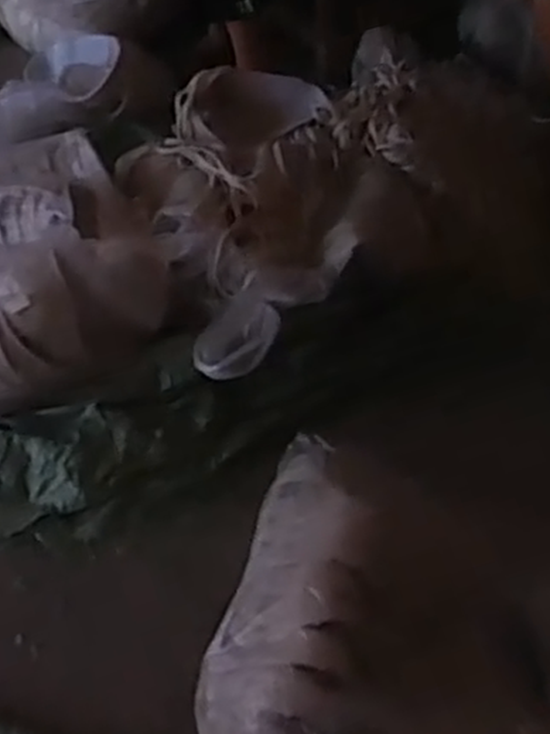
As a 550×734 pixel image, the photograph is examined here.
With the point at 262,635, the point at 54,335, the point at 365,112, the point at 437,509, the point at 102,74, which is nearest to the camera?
the point at 262,635

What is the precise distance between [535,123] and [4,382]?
0.934 metres

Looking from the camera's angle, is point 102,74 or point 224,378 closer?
point 224,378

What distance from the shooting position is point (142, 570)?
3.647 feet

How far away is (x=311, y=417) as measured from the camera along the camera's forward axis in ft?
4.178

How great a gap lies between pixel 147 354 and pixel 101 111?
77.1 centimetres

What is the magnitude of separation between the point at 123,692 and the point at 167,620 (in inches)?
3.46

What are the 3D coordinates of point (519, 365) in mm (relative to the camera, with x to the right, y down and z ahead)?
(322, -3, 1216)

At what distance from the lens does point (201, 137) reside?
1.450 metres

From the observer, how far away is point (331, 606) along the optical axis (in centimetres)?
84.1

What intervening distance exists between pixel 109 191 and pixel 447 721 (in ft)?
2.904

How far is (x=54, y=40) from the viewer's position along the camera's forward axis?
190.2 centimetres

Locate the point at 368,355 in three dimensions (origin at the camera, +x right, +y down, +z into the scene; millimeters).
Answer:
(130, -17, 1286)

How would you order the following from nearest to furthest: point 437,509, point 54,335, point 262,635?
point 262,635, point 437,509, point 54,335

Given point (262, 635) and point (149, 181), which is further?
point (149, 181)

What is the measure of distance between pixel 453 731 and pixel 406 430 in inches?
20.59

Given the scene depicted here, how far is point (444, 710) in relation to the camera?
784 millimetres

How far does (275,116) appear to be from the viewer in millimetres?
1422

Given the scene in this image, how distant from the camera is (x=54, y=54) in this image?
6.230ft

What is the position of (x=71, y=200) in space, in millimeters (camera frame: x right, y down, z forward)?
(-279, -229, 1253)

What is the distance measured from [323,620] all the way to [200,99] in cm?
94.4

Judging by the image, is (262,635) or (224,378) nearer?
(262,635)

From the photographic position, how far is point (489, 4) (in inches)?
73.72
